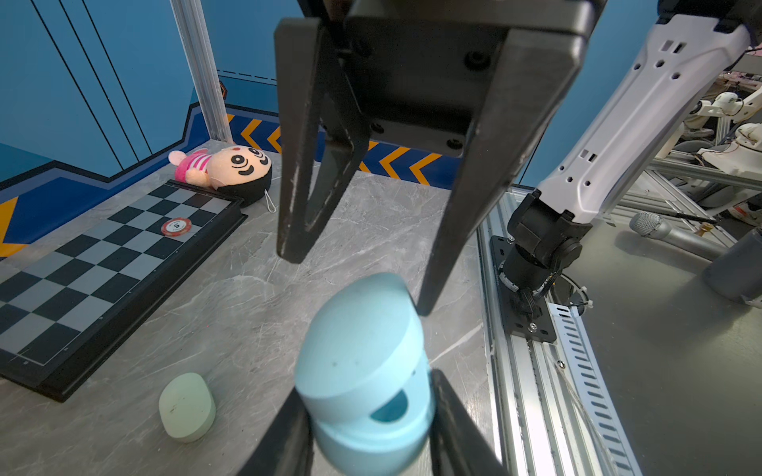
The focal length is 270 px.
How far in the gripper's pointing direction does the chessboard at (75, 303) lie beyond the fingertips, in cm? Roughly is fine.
~19 centimeters
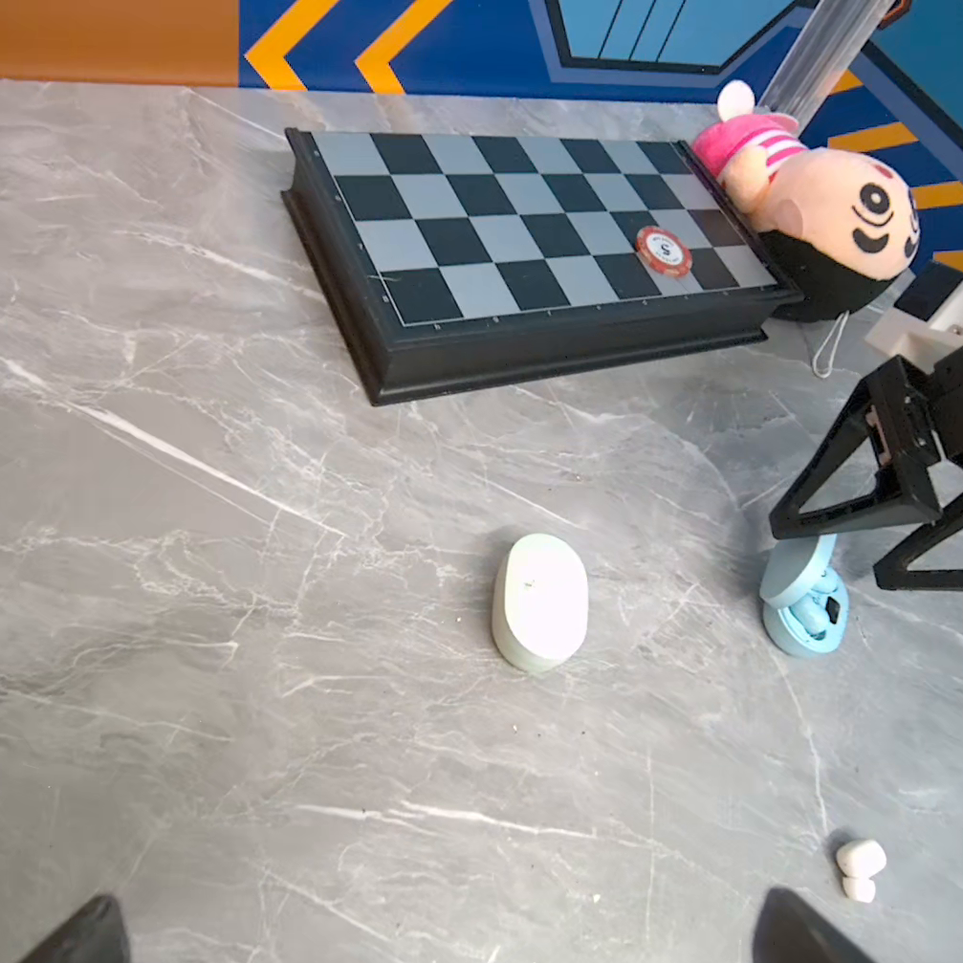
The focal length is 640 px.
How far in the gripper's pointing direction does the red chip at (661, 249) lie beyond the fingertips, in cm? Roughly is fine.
~39 centimeters
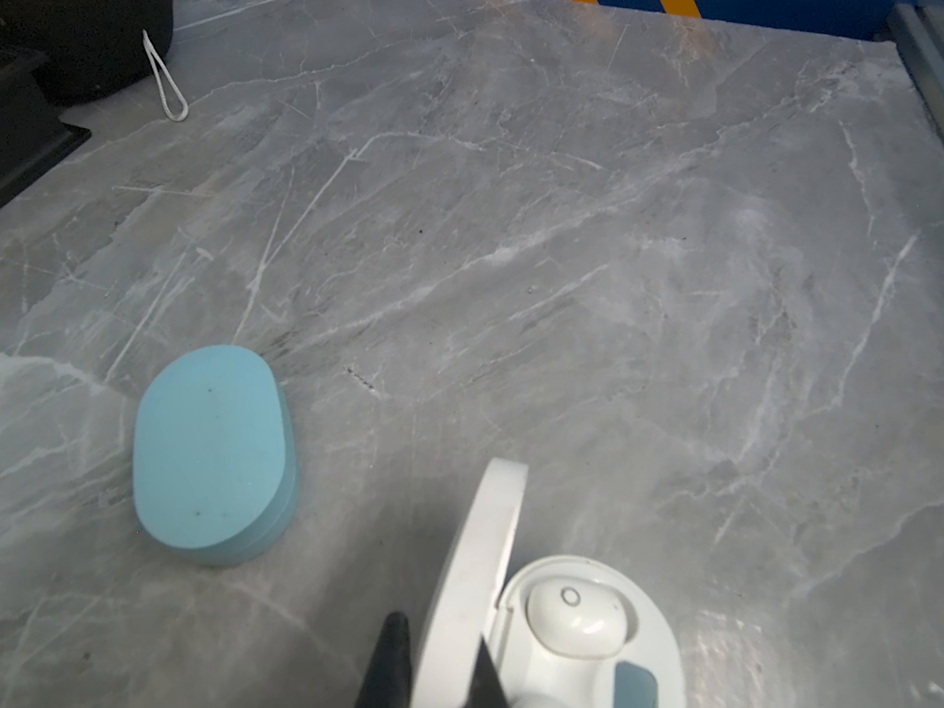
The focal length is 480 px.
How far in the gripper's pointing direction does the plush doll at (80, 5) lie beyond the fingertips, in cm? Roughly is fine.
~22 centimeters
